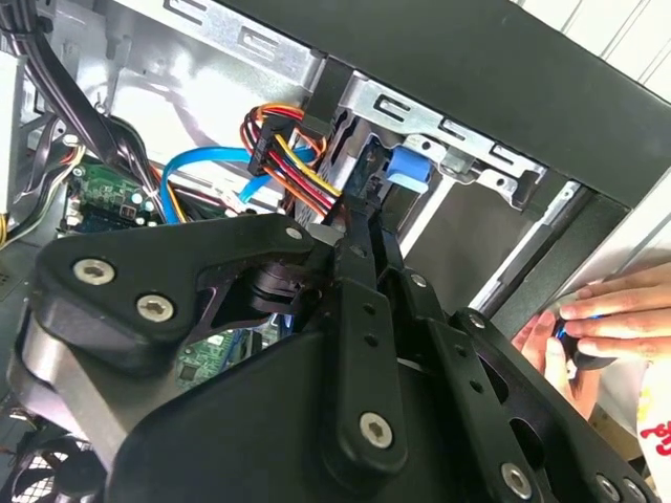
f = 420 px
From the camera, how far is the spot at pixel (528, 306)? In centimetres, please. Just the number.
18.2
What's the distance to the spot at pixel (385, 432) from the camera position? In centimetres, please. Just the number.
6.4
Which has the larger depth value, the spot at pixel (35, 245) or the spot at pixel (18, 367)?
spot at pixel (35, 245)
depth from camera for the spot at pixel (584, 136)
In centimetres, please. Just the number.
14.4
